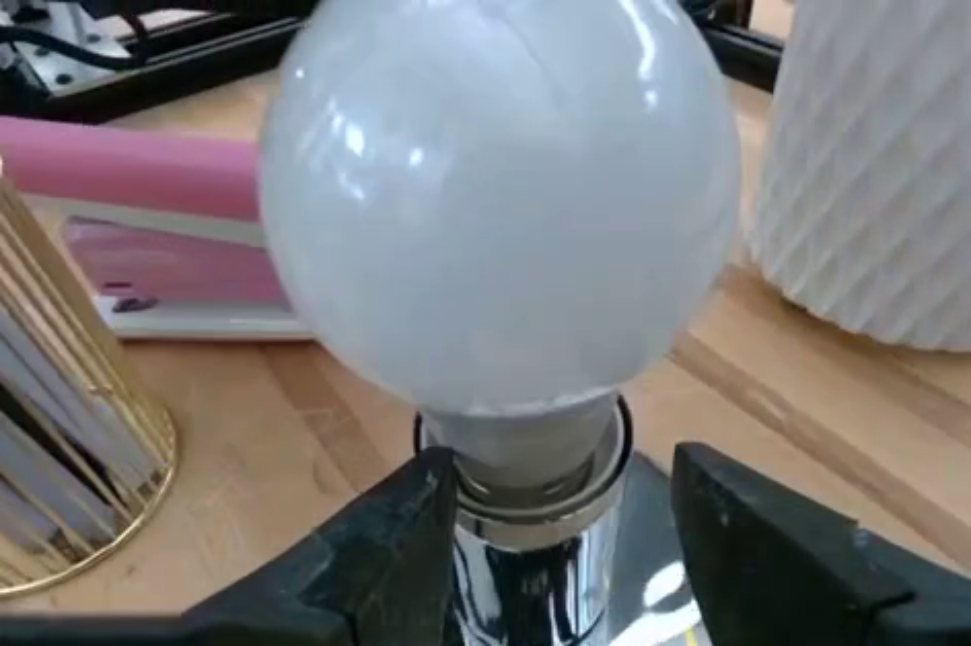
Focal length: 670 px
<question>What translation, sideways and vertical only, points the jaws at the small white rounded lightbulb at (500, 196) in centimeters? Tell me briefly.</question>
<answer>You'd go 1.2 cm left and 4.9 cm up.</answer>
